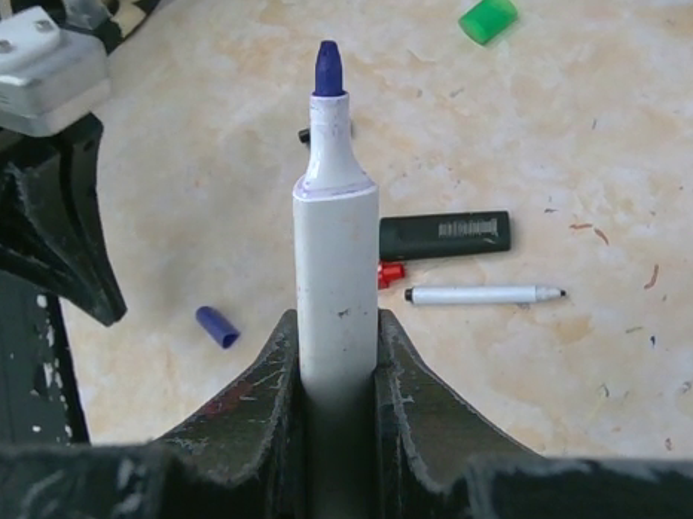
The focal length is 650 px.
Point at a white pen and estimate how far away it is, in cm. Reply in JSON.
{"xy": [421, 295], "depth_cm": 35.3}
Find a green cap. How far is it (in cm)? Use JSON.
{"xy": [491, 15], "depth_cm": 42.2}
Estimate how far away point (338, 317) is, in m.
0.098
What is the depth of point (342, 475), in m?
0.108
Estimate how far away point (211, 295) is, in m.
0.413
